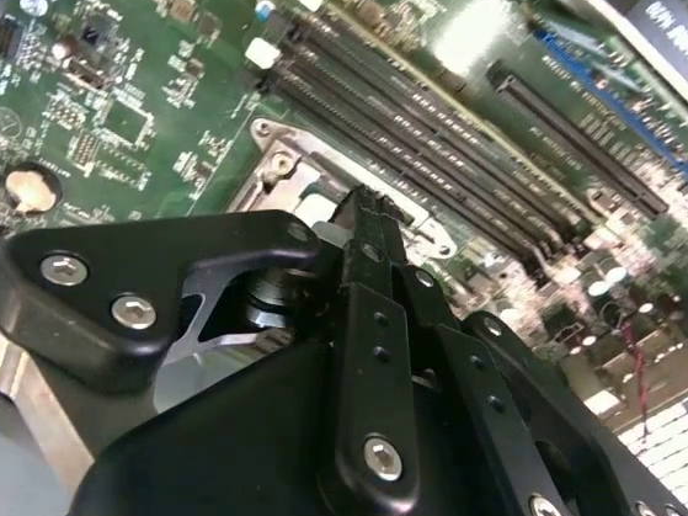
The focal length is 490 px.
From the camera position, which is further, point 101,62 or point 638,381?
point 638,381

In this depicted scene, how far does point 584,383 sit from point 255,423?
8.56 inches

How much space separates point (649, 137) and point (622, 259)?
62 mm

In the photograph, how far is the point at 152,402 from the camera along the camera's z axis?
0.233 ft

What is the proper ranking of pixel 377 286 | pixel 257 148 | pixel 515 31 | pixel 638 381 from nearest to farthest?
1. pixel 377 286
2. pixel 515 31
3. pixel 257 148
4. pixel 638 381

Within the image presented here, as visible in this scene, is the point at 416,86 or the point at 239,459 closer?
the point at 239,459

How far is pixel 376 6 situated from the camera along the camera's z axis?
0.16m

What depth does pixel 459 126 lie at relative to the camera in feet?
0.60

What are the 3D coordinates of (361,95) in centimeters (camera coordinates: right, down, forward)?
(0.6, -5.9, 17.6)

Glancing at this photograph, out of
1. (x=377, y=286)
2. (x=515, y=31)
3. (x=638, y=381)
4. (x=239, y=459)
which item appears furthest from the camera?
(x=638, y=381)

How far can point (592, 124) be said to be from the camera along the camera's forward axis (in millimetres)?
184

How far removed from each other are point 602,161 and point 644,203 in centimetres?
2.7

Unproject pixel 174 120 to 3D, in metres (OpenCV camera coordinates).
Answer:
(-0.066, -0.053, 0.185)

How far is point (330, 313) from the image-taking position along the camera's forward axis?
0.10 m

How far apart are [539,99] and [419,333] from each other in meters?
0.11

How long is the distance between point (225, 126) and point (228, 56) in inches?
1.04

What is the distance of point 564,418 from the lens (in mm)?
97

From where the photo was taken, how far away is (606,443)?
0.09 meters

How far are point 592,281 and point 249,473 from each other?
0.659 feet

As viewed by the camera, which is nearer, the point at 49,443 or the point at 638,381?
the point at 49,443

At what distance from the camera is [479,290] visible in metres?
0.23

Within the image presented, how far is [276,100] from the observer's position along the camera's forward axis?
0.18 m

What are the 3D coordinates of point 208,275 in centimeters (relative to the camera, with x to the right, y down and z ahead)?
(-2.5, 0.3, 8.9)
